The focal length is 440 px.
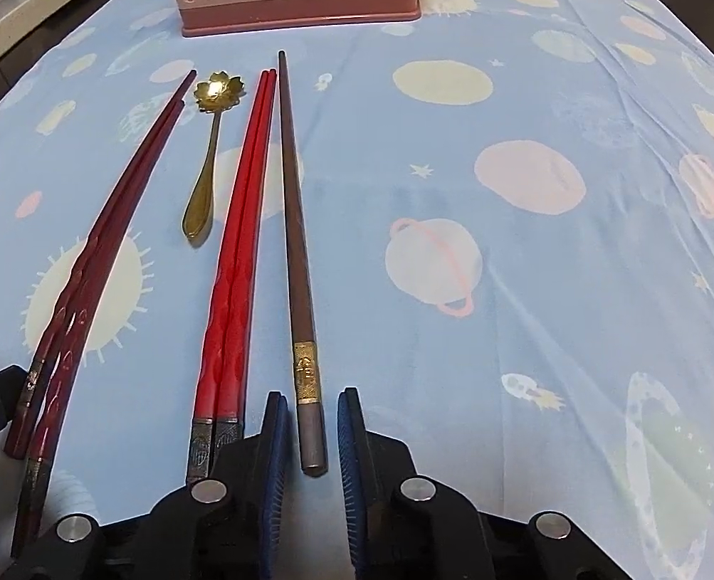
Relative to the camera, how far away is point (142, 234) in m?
0.170

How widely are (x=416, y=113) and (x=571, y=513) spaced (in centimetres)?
18.0

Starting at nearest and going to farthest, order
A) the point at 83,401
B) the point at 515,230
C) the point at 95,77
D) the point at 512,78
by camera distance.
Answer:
1. the point at 83,401
2. the point at 515,230
3. the point at 512,78
4. the point at 95,77

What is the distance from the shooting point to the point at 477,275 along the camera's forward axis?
0.149m

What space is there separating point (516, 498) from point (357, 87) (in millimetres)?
202

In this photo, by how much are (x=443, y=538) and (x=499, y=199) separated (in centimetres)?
13.5

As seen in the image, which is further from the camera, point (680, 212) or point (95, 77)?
point (95, 77)

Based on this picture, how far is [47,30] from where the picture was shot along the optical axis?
406 mm

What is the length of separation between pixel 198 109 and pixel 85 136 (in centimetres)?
7.6

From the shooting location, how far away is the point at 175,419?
12.6 cm

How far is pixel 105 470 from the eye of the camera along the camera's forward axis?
4.56 inches

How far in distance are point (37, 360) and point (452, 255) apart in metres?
0.161

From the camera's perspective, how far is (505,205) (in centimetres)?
16.6

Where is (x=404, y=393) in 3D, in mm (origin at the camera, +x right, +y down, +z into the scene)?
(14, 30, 128)

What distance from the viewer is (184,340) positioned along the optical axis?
0.141 metres

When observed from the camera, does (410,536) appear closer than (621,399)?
Yes

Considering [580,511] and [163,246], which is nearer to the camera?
[580,511]

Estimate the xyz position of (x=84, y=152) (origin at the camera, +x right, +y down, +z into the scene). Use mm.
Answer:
(-154, -80, 209)

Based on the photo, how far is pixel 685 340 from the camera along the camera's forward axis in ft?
0.420

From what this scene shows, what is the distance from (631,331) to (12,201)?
1.009 feet

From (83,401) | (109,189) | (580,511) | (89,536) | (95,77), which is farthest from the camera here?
(95,77)

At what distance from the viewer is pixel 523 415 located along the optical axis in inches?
4.76

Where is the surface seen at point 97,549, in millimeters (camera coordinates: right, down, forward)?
(-43, 45, 56)
